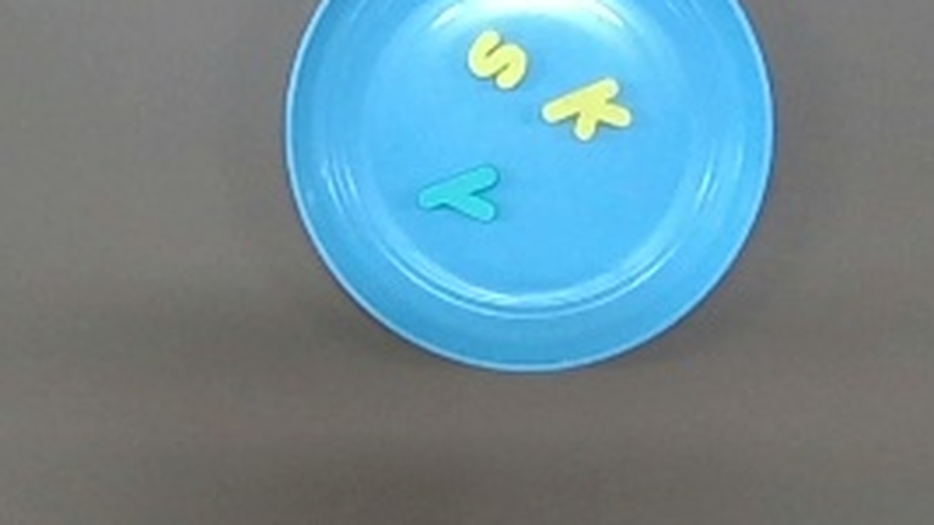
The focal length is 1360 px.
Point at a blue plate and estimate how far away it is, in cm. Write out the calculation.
Pixel: (400, 267)
Edge pixels: (285, 129), (774, 129)
Size in the image = 774 − 285 = 489 px
Real size ≈ 19.9 cm
Distance = focal length × real size ÷ size in the image = 1360 × 19.9 ÷ 489 = 55.3 cm
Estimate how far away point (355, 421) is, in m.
0.593
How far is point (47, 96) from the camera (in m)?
0.575
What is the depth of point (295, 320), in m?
0.587
